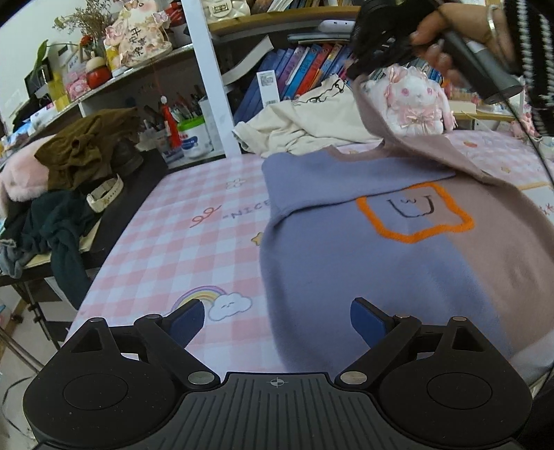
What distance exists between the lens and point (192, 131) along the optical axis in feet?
2.054

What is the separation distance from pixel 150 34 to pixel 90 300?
0.563m

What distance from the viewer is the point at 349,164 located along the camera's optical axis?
0.423 metres

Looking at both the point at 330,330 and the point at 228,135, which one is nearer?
the point at 330,330

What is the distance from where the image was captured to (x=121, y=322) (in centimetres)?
24.6

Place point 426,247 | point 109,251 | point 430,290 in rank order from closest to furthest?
point 430,290 → point 426,247 → point 109,251

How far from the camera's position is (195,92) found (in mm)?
717

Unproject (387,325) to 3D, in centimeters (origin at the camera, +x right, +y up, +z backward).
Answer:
(4.5, -4.1, -9.4)

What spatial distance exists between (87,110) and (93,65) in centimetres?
14.5

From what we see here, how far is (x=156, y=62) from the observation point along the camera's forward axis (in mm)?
525

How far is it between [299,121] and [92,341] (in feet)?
1.809

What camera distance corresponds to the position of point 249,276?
274 mm

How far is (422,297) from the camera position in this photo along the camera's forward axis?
0.643ft

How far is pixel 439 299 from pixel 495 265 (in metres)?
0.087

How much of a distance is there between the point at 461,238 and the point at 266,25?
641 millimetres

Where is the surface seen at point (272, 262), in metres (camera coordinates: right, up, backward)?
(-0.004, -0.039, -0.269)

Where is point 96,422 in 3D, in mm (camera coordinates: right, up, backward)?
(-40, -42, -33)

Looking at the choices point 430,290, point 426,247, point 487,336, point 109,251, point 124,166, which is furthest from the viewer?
point 124,166

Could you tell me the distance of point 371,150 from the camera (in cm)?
46.7

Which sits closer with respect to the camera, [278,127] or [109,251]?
[109,251]

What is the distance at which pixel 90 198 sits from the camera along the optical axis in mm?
441

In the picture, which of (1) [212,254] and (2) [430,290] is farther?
(1) [212,254]

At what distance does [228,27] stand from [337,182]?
0.448 metres
